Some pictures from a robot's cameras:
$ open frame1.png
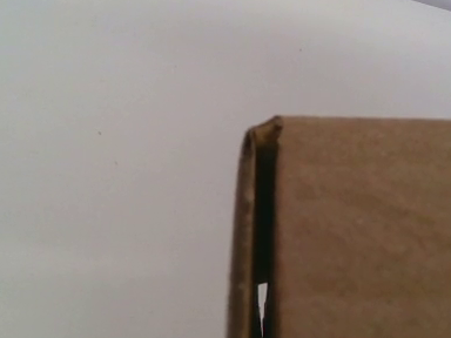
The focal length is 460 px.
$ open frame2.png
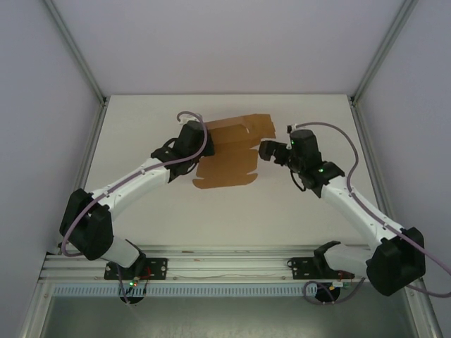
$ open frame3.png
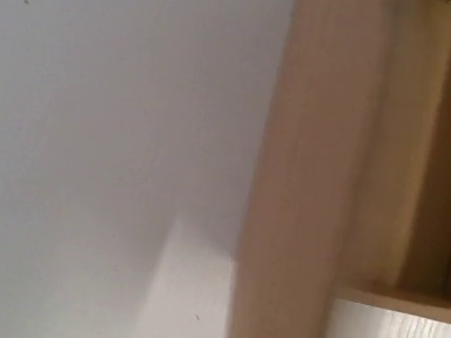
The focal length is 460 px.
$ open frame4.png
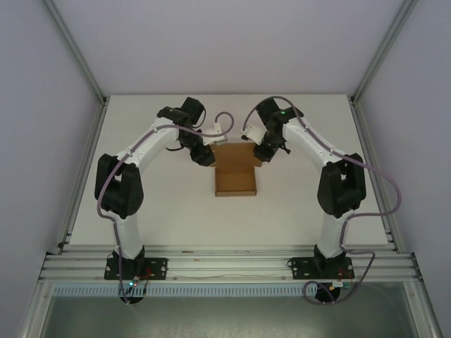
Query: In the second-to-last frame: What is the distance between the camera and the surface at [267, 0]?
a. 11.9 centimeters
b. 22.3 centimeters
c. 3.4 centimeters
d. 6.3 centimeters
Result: b.
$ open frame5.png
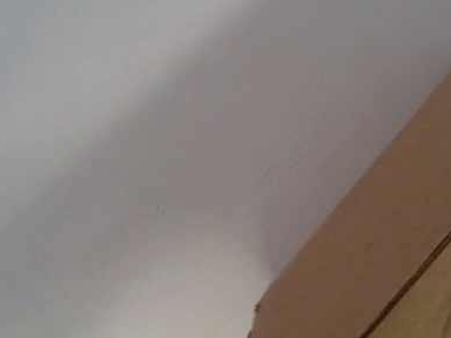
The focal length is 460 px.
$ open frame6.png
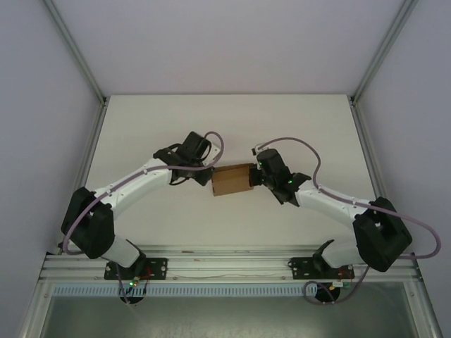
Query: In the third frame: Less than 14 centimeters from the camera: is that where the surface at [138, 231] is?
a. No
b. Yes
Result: a.
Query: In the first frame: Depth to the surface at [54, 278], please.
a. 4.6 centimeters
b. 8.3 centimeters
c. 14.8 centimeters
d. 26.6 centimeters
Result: d.
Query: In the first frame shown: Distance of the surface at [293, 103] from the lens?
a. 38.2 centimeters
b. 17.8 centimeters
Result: a.
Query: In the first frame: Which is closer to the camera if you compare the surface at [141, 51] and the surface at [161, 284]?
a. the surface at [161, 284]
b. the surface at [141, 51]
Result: a.
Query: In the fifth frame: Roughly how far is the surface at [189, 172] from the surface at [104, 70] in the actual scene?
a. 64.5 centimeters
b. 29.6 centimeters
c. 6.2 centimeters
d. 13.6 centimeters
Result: c.
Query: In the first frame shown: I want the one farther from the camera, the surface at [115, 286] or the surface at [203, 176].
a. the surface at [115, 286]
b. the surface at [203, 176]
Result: b.
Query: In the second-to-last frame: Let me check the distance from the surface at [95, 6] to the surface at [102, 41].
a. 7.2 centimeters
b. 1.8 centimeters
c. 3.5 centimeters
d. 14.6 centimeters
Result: b.
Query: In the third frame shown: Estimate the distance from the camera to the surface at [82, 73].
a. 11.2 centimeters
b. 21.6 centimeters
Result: b.
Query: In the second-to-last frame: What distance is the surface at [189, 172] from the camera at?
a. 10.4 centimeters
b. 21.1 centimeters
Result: b.
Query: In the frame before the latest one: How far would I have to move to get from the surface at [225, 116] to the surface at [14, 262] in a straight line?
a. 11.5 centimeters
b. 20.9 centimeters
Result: a.
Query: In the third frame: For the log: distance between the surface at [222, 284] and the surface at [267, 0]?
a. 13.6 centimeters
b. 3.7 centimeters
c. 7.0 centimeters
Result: a.
